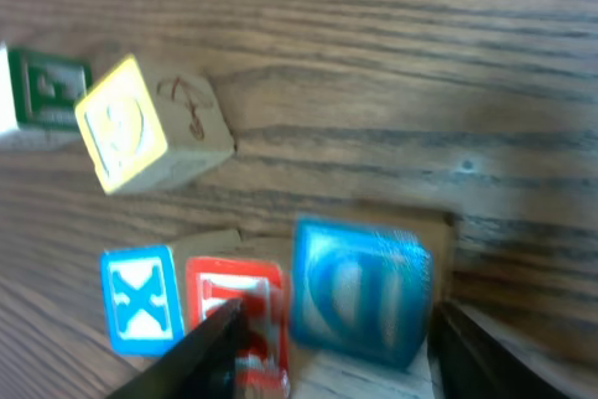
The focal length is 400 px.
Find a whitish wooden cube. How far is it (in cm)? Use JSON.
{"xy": [147, 113], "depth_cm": 11.2}
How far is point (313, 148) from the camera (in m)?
0.125
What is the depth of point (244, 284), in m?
0.098
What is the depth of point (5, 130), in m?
0.141
